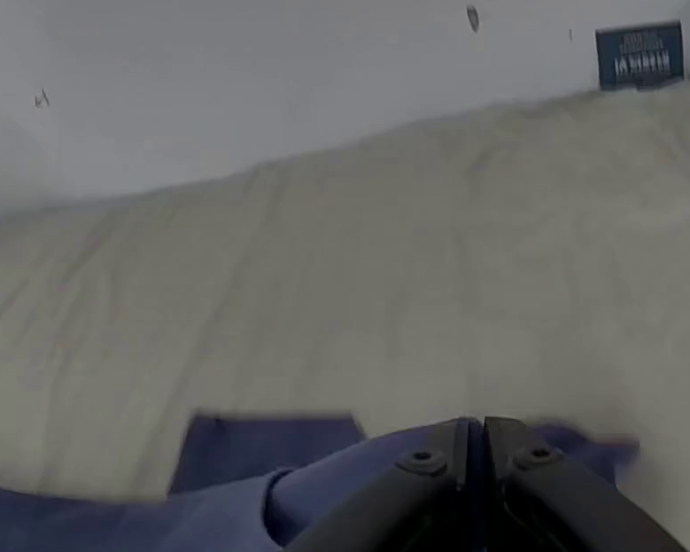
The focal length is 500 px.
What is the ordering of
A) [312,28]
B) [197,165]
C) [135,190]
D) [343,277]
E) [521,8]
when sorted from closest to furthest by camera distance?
[343,277], [521,8], [312,28], [197,165], [135,190]

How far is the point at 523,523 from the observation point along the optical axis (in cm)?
7.5

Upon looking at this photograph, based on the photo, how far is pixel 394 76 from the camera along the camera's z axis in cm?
87.9

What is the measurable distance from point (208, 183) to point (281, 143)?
0.549 ft

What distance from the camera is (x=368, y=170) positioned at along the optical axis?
783 mm

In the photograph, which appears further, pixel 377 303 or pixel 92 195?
pixel 92 195

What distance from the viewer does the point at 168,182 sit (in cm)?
110.2

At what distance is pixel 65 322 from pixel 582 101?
2.961ft

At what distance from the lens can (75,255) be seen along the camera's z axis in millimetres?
890

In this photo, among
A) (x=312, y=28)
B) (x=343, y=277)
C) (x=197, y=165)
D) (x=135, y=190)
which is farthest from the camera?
(x=135, y=190)

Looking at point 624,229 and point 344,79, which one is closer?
point 624,229

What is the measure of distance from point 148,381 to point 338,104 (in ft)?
2.052

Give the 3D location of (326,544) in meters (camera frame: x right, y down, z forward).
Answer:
(-0.005, 0.040, 0.070)

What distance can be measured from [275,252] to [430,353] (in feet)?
0.973

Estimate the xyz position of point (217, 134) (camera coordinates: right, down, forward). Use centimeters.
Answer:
(-27.4, -28.1, 101.2)

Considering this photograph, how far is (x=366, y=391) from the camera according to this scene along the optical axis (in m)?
0.432

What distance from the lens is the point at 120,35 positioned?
91.3 centimetres

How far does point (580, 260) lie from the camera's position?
1.499 feet

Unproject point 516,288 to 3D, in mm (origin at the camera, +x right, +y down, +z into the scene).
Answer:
(163, 14, 463)

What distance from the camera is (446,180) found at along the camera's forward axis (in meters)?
0.675

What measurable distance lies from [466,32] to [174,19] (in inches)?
22.23

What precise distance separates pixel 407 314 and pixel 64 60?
0.978m

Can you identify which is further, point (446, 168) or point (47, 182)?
point (47, 182)
